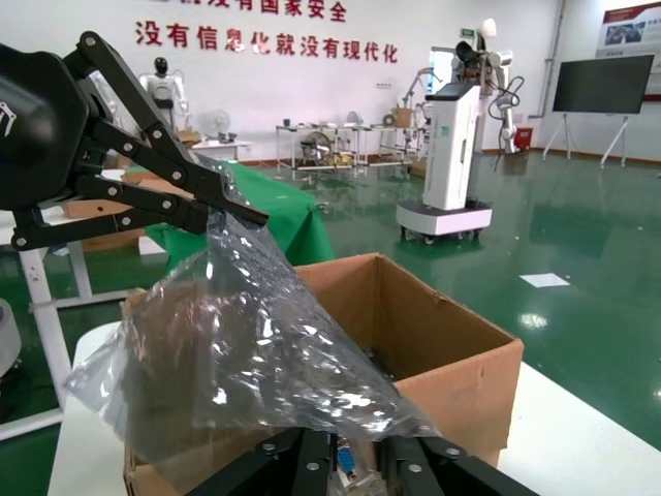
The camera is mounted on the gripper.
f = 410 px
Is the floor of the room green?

Yes, it is green

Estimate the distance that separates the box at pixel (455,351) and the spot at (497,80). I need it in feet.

9.8 ft.

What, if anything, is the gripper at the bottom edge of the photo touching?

A clear plastic bag

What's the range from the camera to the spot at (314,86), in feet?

20.2 ft.

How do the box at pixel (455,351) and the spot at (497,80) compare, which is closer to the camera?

The box at pixel (455,351).

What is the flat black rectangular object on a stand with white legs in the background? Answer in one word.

Screen

